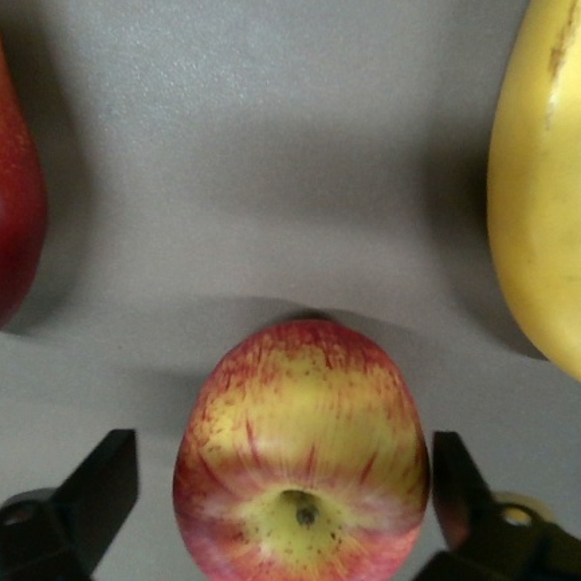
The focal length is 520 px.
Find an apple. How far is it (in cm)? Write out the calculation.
Pixel: (302, 477)
Endpoints: (179, 450), (426, 450)
Size in pixels = 426 - 179 = 247 px
Physical size: about 6.4 cm
Depth = focal length * physical size / size in pixels = 520 * 6.4 / 247 = 13.5 cm
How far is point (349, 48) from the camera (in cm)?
15.8
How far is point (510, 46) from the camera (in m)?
0.158
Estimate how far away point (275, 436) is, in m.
0.123
